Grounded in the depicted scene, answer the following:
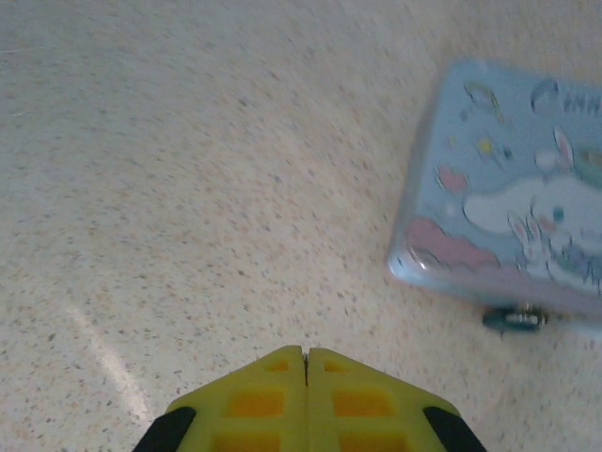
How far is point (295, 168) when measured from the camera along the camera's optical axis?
0.919 feet

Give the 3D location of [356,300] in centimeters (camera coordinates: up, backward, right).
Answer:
(-4.9, -25.3, 3.7)

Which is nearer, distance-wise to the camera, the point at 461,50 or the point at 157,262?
the point at 157,262

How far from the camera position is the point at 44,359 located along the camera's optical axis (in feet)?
0.815

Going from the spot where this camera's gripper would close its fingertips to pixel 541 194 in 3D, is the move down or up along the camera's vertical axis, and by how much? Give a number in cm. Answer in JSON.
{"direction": "up", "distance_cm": 5.3}

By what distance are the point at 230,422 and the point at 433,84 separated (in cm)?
30.2

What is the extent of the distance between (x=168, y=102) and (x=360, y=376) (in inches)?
11.30

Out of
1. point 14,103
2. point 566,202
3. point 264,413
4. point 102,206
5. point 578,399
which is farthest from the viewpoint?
point 14,103

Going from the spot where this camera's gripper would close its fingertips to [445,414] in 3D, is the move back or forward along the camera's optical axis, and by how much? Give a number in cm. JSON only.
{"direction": "back", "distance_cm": 3.2}

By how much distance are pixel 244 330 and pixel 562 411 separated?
0.211 m

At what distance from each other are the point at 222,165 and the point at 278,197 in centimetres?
5.1

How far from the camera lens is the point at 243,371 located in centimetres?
7.8

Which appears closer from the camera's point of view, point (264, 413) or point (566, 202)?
point (264, 413)

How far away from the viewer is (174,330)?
25.1cm

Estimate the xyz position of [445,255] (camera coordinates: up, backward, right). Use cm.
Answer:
(-1.3, -18.4, 7.2)

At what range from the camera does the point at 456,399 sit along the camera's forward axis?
235 millimetres

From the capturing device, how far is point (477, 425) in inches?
9.10

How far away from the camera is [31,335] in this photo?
0.253 meters

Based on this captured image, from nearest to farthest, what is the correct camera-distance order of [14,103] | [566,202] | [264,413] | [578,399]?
1. [264,413]
2. [566,202]
3. [578,399]
4. [14,103]

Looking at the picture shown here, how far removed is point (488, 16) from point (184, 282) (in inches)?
13.02

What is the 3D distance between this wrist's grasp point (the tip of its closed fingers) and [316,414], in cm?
3.2

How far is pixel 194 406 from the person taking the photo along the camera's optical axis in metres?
0.065

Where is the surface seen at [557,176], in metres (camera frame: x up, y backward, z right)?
(0.028, -0.193, 0.135)

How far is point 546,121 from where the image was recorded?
201 mm

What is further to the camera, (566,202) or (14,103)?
(14,103)

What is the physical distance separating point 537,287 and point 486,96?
0.108 meters

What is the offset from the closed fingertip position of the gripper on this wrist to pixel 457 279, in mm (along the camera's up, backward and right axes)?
(10, -88, 75)
